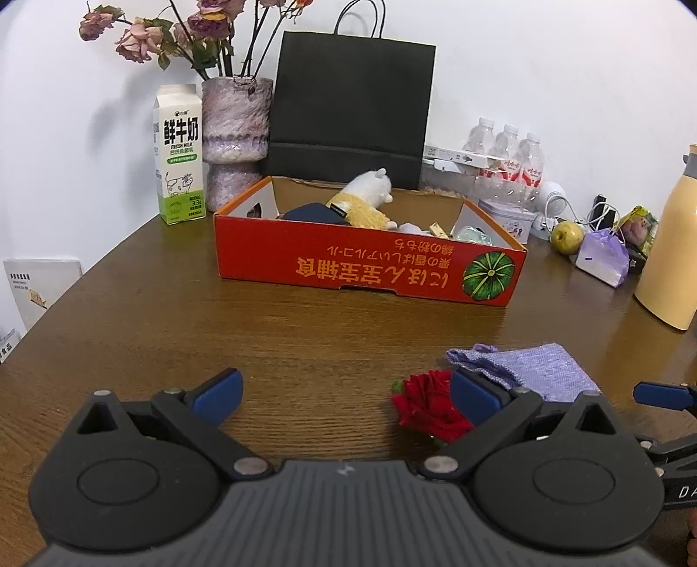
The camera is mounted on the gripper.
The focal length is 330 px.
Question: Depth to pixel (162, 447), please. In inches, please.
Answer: roughly 2.3in

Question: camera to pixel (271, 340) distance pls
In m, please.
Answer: roughly 0.258m

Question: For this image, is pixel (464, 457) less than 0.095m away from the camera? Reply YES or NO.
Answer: YES

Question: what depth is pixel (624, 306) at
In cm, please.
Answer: roughly 38.2cm

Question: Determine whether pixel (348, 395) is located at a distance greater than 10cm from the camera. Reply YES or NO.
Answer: YES

